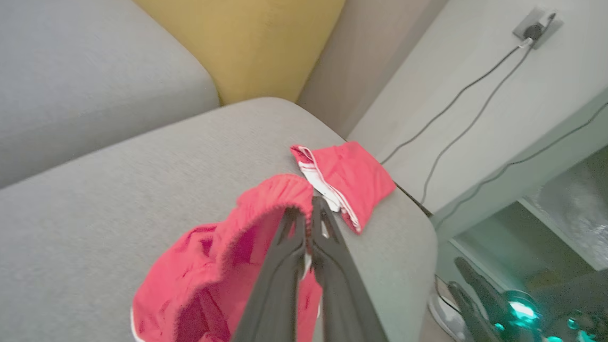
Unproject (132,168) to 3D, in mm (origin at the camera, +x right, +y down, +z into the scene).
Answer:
(-239, -3, 361)

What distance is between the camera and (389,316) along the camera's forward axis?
1.192ft

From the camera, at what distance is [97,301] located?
0.240 meters

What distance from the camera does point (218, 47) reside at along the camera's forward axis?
612mm

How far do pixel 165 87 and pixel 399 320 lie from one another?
62.8 centimetres

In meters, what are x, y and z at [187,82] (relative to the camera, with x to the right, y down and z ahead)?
(-0.270, -0.207, 0.614)

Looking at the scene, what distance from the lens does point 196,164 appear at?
0.402 metres

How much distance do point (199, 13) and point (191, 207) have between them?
0.473 m

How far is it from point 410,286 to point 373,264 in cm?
7.7

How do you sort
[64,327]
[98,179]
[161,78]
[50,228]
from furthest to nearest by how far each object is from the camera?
[161,78], [98,179], [50,228], [64,327]

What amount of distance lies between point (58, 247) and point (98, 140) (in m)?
0.264

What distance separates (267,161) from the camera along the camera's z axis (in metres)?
0.462

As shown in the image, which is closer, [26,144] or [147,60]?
[26,144]

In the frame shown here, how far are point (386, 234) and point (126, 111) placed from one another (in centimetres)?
53.9

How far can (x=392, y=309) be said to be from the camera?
373 mm

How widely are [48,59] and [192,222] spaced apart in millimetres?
444

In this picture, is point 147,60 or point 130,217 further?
point 147,60

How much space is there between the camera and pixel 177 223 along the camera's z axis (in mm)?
325

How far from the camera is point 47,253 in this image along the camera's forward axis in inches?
9.98

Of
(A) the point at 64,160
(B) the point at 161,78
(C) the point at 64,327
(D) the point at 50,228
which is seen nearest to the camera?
(C) the point at 64,327

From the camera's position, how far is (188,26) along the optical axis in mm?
616

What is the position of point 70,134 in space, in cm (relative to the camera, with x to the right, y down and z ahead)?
(-38.7, -6.1, 42.2)

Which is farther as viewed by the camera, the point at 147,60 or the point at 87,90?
the point at 147,60
